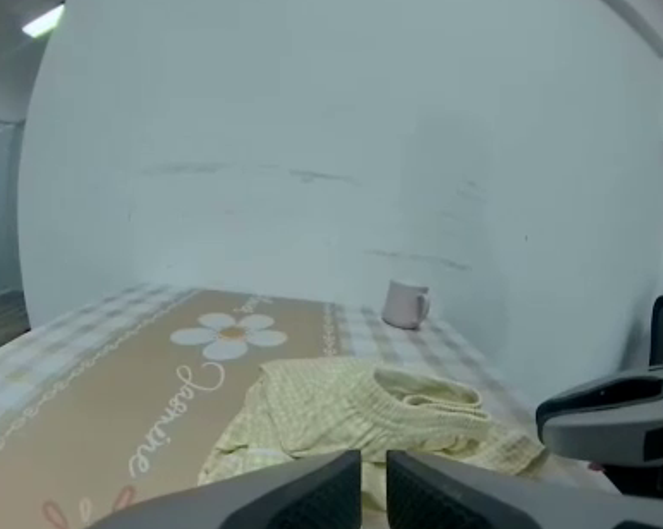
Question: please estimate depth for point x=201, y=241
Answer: 61.0 cm

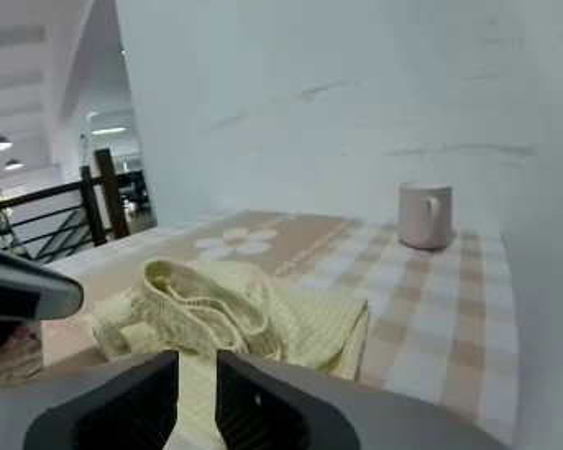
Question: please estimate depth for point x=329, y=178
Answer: 59.2 cm

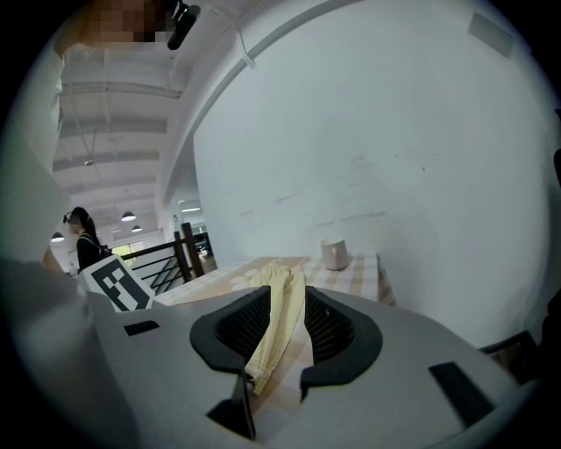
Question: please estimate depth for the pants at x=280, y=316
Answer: 25.4 cm

